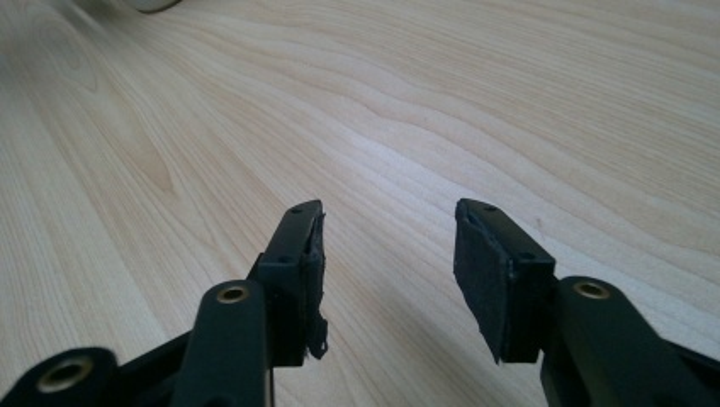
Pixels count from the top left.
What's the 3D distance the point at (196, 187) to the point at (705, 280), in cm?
Estimated: 22.4 cm.
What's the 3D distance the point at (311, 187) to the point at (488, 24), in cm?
Estimated: 14.5 cm.
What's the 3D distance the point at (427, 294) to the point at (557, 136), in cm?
Estimated: 9.6 cm.
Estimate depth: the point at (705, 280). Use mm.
About 127 mm.
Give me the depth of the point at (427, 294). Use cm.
About 14.5 cm from the camera.
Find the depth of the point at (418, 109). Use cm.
Roughly 19.5 cm.
